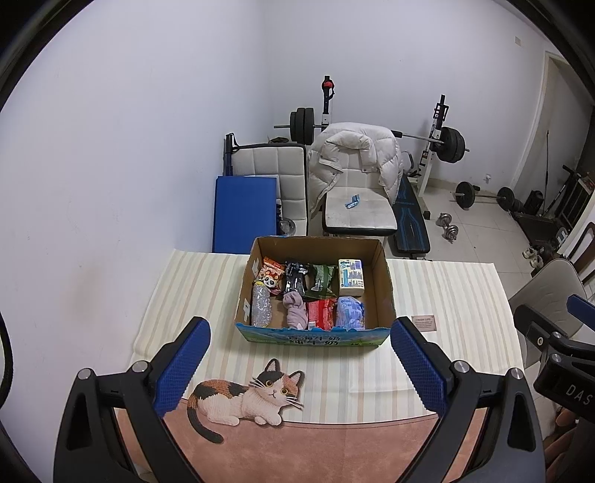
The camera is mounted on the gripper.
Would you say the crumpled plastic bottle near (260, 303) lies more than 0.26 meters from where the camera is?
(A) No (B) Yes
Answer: B
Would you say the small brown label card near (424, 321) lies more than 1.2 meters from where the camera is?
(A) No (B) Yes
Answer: A
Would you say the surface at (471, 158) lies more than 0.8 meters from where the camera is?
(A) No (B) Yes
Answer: B
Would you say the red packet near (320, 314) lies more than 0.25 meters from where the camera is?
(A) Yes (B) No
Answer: A
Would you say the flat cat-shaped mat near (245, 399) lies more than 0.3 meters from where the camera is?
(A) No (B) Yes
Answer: B
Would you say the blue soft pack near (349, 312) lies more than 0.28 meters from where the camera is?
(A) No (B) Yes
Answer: B
